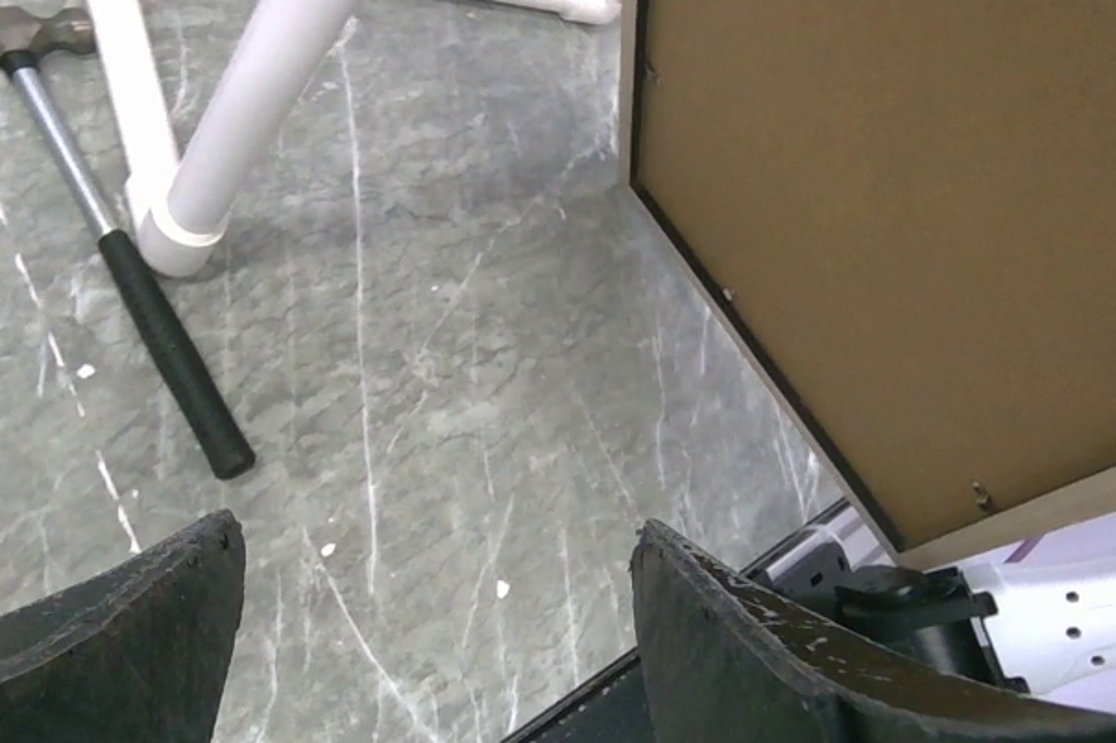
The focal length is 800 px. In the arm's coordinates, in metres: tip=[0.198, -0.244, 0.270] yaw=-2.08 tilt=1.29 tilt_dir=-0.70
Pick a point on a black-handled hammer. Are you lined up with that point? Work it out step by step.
Black-handled hammer: pixel (8, 34)
Where the gripper would land if it went straight down: (148, 637)
Offset right in the image ≈ -0.107 m
Offset up in the image ≈ 0.265 m
Image right, in the arm's axes = (cos(yaw), sin(yaw)) = (cos(-2.08), sin(-2.08)) = (-0.487, -0.873)
Image up, in the arm's axes = (-sin(yaw), cos(yaw)) = (0.873, -0.487)
Move = offset right · image right + offset up · image up = -0.107 · (-0.487, -0.873) + 0.265 · (0.873, -0.487) = (0.283, -0.036) m
Goal = tip + move = (0.198, -0.244) + (0.283, -0.036) = (0.481, -0.280) m
Distance to move = √(0.283² + (-0.036)²) = 0.285 m
Lined up (within 0.02 m)? 0.285 ≥ 0.02, so no
